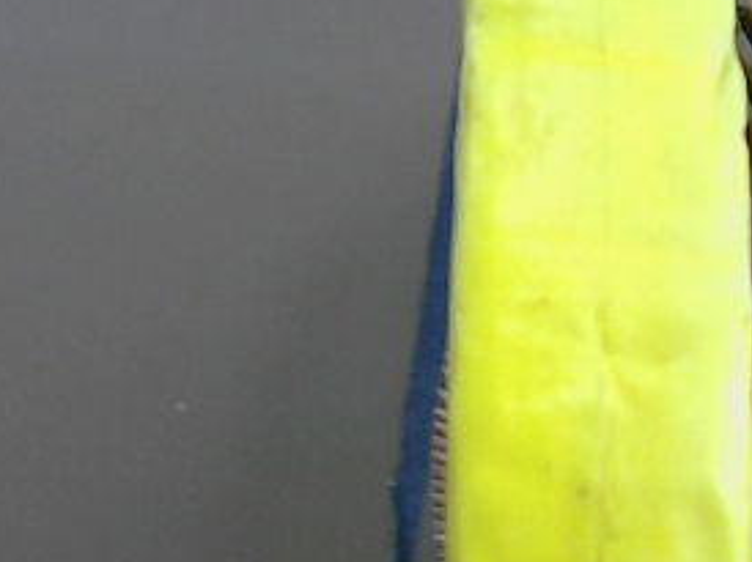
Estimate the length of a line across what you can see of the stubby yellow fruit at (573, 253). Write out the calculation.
Real size ≈ 2.9 cm
Endpoints: (456, 253), (747, 253)
Size in pixels = 747 − 456 = 291 px
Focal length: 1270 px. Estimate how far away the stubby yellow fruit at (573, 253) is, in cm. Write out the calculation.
Distance = focal length × real size ÷ size in pixels = 1270 × 2.9 ÷ 291 = 12.7 cm
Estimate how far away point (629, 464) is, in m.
0.121
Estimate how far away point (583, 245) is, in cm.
12.7
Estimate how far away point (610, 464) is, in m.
0.122
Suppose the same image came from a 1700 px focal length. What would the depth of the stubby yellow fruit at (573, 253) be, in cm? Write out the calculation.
Distance = focal length × real size ÷ size in pixels = 1700 × 2.9 ÷ 291 = 16.9 cm
